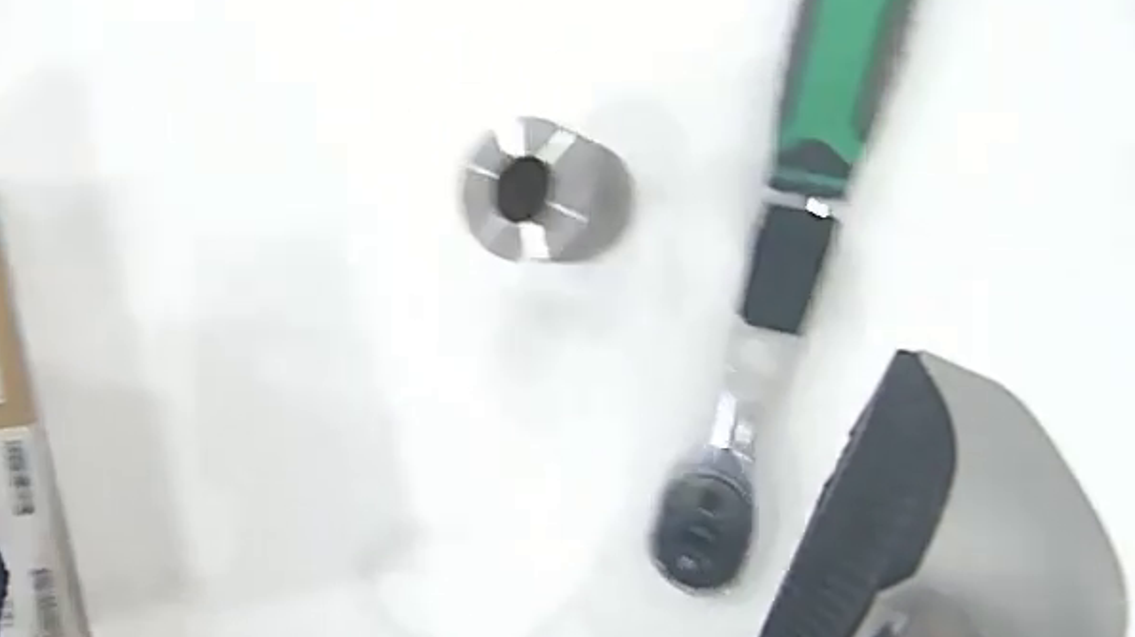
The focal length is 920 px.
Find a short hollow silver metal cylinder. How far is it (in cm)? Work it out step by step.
Location: (540, 189)
Opposite edges: (546, 119), (546, 262)
Size in the image = 262 − 119 = 143 px
Physical size ≈ 3.8 cm
Depth = focal length × physical size ÷ size in the image = 920 × 3.8 ÷ 143 = 24.4 cm
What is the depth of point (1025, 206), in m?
0.24
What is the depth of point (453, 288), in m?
0.32
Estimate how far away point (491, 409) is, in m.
0.31
